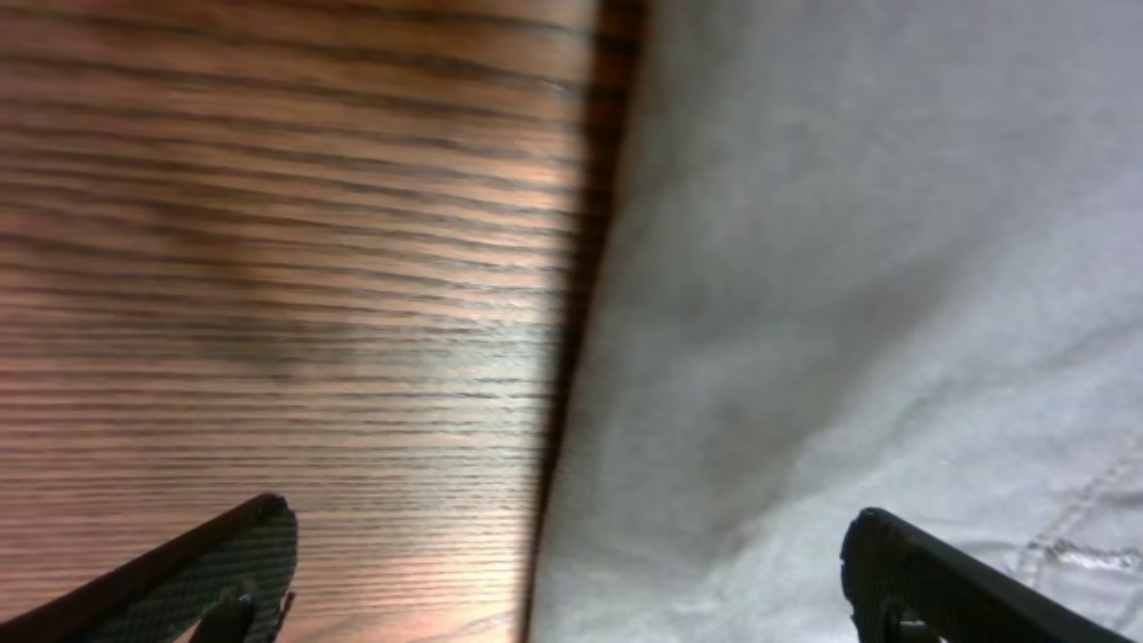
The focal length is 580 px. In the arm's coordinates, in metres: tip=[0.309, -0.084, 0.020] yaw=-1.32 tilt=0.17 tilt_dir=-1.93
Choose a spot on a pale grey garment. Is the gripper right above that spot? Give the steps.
Pale grey garment: at (863, 349)
Spot straight below the gripper: (548, 402)
Error right in the picture ≈ 0.069 m
Error up in the picture ≈ 0.008 m
Picture right, in the arm's axes = (cos(yaw), sin(yaw)) = (cos(-1.32), sin(-1.32)) = (0.248, -0.969)
Picture up, in the arm's axes = (-sin(yaw), cos(yaw)) = (0.969, 0.248)
Move = error right × picture right + error up × picture up = 0.069 × (0.248, -0.969) + 0.008 × (0.969, 0.248) = (0.025, -0.065) m
New position = tip + move = (0.309, -0.084) + (0.025, -0.065) = (0.334, -0.149) m
Distance to move = √(0.025² + (-0.065)²) = 0.070 m
Lined up (within 0.02 m)? 0.070 ≥ 0.02, so no
